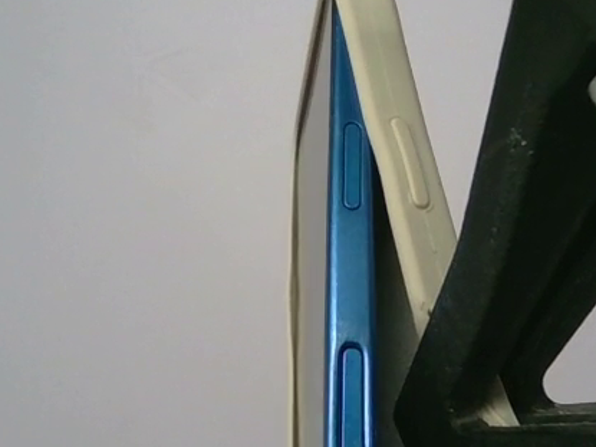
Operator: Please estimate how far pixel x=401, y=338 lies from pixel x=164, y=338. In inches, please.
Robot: ~16.0in.
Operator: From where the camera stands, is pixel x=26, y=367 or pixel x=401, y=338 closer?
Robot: Pixel x=401, y=338.
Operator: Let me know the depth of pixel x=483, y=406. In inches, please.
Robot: ~3.4in.
